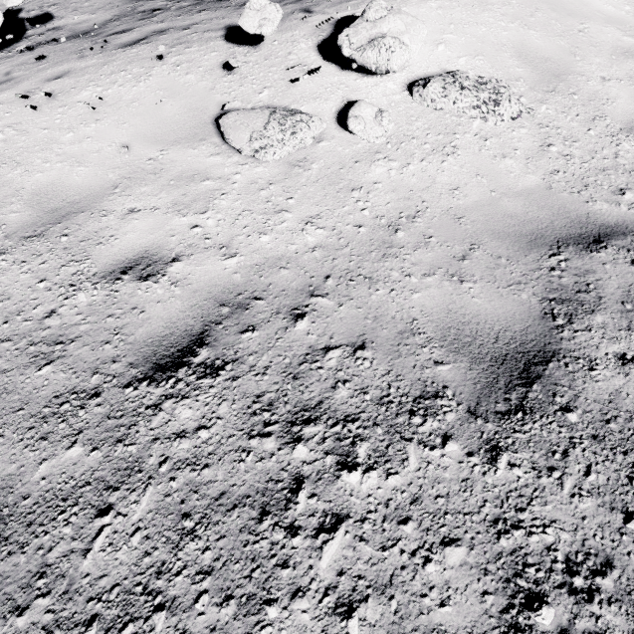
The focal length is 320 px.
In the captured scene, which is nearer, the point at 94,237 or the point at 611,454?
the point at 611,454

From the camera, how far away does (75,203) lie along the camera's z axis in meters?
3.19

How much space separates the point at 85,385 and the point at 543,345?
3.00 metres

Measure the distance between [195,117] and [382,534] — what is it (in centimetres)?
458

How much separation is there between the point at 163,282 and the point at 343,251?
1.54m

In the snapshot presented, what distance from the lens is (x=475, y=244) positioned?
9.06ft

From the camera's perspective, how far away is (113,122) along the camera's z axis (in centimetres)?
398

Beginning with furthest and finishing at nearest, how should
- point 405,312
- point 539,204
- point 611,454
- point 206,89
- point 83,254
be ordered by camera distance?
point 206,89, point 539,204, point 83,254, point 405,312, point 611,454

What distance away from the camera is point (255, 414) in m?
1.87

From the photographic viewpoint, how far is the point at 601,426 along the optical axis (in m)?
1.75

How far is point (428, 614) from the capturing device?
129 cm

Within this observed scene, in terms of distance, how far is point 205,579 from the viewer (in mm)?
1393

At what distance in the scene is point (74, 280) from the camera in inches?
105

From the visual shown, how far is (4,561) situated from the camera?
1.48 metres

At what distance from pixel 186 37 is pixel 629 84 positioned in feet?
20.6

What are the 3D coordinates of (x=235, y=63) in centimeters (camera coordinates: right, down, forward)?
(-98, -306, 384)

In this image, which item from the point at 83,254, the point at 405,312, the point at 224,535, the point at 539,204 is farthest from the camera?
the point at 539,204

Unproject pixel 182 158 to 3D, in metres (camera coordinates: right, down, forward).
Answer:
(-1.51, -1.78, 3.58)

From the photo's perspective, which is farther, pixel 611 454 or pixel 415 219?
pixel 415 219

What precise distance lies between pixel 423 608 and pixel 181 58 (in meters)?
6.19

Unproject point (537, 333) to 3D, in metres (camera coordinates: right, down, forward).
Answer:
(1.49, 0.11, 2.15)

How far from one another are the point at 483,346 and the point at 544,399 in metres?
0.44

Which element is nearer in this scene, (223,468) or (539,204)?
(223,468)
